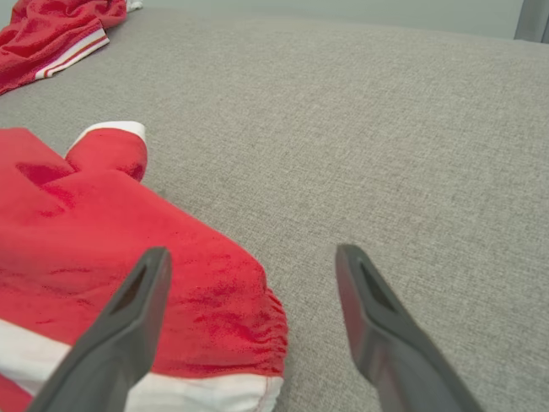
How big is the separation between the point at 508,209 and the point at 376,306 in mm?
150

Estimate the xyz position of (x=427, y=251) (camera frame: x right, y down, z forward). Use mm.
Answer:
(68, 20, 192)

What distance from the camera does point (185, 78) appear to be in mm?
343

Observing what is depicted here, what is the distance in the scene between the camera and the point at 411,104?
275 mm

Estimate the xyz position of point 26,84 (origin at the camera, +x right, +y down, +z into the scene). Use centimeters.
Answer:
(-24.2, -11.9, 38.9)

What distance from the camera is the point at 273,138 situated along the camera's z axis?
0.265m

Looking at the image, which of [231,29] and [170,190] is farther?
[231,29]

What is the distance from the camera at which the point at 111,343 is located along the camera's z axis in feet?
0.240

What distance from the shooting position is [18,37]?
405mm

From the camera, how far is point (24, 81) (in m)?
0.384

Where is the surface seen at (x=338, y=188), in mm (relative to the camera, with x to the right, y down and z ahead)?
(34, -9, 225)

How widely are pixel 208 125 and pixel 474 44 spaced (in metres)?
0.226

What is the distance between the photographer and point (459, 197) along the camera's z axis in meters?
0.213

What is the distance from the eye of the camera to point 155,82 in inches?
13.64

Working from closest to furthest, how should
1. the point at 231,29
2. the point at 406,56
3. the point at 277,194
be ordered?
the point at 277,194 → the point at 406,56 → the point at 231,29

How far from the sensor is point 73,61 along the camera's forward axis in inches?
16.01

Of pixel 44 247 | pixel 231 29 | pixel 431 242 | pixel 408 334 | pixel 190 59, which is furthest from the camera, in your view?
pixel 231 29

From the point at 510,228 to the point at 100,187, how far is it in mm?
179

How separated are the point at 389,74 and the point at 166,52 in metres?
0.209

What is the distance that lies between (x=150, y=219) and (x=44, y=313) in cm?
4.8

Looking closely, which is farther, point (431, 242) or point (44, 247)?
point (431, 242)

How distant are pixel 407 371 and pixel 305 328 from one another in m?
0.106

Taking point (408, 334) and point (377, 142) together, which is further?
point (377, 142)
